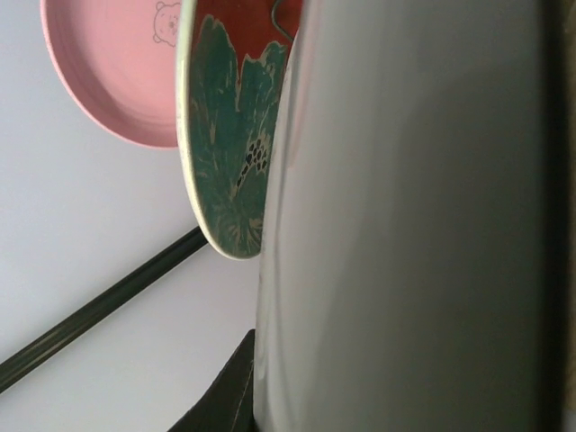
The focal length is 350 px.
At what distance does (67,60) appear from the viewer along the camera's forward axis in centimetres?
23.7

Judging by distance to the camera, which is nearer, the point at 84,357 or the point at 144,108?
the point at 144,108

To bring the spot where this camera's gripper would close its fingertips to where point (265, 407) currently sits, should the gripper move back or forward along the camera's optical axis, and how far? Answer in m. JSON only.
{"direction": "back", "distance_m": 0.039}

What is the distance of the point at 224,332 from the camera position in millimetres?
561

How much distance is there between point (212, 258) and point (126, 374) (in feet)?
0.77

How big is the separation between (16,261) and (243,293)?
0.34 m

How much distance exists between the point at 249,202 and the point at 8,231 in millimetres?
457

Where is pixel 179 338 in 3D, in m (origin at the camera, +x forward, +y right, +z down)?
(0.569, -0.182, 0.194)

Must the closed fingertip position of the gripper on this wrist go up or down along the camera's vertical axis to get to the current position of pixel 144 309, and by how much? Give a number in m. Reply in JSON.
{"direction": "down", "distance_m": 0.126}

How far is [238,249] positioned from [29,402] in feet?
1.90

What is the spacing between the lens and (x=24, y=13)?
404 mm

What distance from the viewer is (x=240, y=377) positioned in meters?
0.07

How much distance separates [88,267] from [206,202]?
53.6 centimetres

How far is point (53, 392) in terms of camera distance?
55.3cm

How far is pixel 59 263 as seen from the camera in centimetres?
56.4

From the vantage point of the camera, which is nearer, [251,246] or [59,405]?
[251,246]

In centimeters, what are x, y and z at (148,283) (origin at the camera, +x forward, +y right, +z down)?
(65.6, -26.8, 11.9)

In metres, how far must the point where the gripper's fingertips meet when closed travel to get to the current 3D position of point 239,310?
0.51

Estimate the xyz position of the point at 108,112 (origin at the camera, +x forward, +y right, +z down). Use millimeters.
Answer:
(278, -146, -85)

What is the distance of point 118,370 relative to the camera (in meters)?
0.55

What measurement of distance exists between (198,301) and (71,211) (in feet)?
0.81

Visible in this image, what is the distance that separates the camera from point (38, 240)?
1.725 ft

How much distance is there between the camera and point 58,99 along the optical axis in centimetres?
46.1

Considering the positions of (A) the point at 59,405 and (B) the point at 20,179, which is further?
(A) the point at 59,405

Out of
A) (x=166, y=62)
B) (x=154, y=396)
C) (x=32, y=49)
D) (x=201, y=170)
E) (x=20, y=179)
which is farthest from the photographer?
(x=154, y=396)

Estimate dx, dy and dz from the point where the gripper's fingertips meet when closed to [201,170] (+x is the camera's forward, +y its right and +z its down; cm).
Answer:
(6.7, -4.2, -5.7)

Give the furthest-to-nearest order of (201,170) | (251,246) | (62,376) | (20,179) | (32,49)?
(62,376), (20,179), (32,49), (251,246), (201,170)
